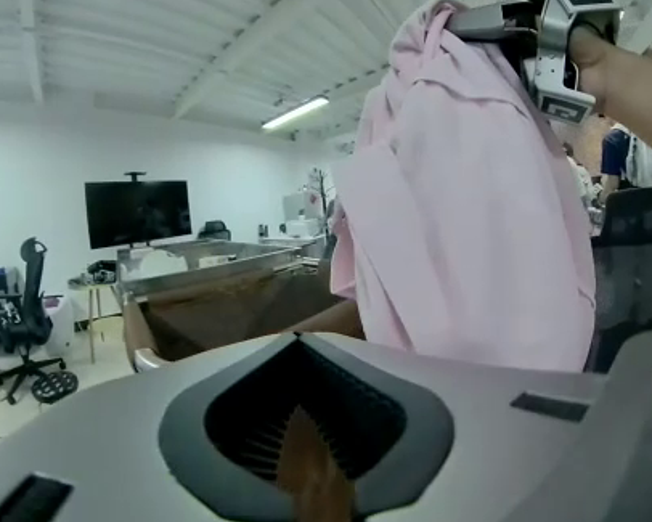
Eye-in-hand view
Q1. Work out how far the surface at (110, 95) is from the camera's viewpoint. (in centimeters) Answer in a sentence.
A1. The camera is separated from the surface at (110, 95) by 182.0 centimeters.

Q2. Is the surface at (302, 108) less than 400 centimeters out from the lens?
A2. yes

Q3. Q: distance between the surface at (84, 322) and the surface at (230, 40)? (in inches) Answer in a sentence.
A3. The distance from the surface at (84, 322) to the surface at (230, 40) is 133.6 inches.

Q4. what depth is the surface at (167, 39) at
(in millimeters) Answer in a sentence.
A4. The distance between the lens and the surface at (167, 39) is 1310 millimeters.

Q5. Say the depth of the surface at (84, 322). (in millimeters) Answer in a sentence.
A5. Looking through the camera, the surface at (84, 322) is about 1965 millimeters away.

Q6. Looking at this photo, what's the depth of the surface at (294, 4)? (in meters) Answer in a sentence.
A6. In camera coordinates, the surface at (294, 4) has a depth of 1.147 meters.

